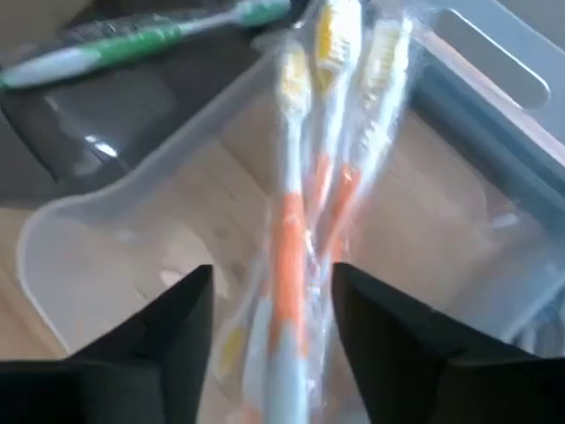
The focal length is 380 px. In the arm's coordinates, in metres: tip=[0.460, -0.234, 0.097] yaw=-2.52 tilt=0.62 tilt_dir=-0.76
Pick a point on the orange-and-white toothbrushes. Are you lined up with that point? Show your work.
Orange-and-white toothbrushes: at (294, 224)
Spot straight below the gripper: (280, 282)
Gap right in the picture ~ 0.006 m
Gap up in the picture ~ 0.020 m
Picture right, in the arm's axes = (cos(yaw), sin(yaw)) = (cos(-2.52), sin(-2.52)) = (-0.813, -0.582)
Picture up, in the arm's axes = (-sin(yaw), cos(yaw)) = (0.582, -0.813)
Move = gap right * picture right + gap up * picture up = 0.006 * (-0.813, -0.582) + 0.020 * (0.582, -0.813) = (0.007, -0.020) m
Target = tip + move = (0.460, -0.234) + (0.007, -0.020) = (0.467, -0.254) m
Distance to move = sqrt(0.007**2 + (-0.020)**2) = 0.021 m
Lined up (within 0.02 m)? 0.021 >= 0.02, so no
